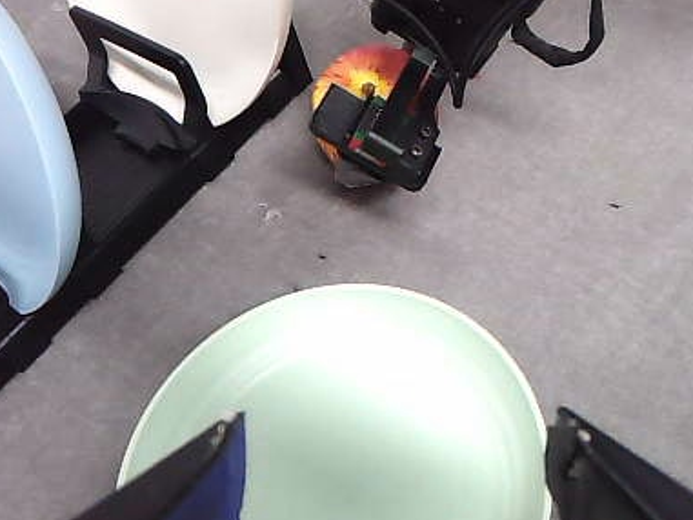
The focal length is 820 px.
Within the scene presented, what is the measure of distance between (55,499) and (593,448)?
1.213 feet

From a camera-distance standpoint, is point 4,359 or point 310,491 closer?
point 310,491

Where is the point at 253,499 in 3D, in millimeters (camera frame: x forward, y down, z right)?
(398, 115, -44)

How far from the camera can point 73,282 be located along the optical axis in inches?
18.58

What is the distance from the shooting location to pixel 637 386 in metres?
0.39

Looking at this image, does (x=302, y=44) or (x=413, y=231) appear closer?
(x=413, y=231)

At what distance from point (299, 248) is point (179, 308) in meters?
0.07

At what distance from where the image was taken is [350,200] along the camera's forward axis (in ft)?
1.60

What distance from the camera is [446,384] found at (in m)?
0.41

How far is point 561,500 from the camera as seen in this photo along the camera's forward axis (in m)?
0.12

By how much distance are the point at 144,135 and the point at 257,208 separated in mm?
91

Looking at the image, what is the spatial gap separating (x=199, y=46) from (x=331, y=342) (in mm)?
203

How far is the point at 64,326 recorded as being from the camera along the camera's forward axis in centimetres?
48.1

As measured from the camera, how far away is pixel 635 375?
389 mm

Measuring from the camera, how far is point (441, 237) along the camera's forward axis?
0.46 metres

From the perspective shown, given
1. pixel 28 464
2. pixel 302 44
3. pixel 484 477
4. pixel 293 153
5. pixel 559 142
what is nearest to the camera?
pixel 484 477

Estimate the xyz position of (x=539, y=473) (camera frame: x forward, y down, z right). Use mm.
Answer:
(356, 94, 84)

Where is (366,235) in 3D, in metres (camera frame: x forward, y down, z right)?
(0.472, -0.014, 0.011)

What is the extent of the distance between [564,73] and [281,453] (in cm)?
28.7

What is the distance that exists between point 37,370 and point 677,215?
14.11 inches

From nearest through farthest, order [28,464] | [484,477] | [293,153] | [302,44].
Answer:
[484,477], [28,464], [293,153], [302,44]

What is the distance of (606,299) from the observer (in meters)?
0.41

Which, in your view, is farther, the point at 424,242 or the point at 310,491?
the point at 424,242
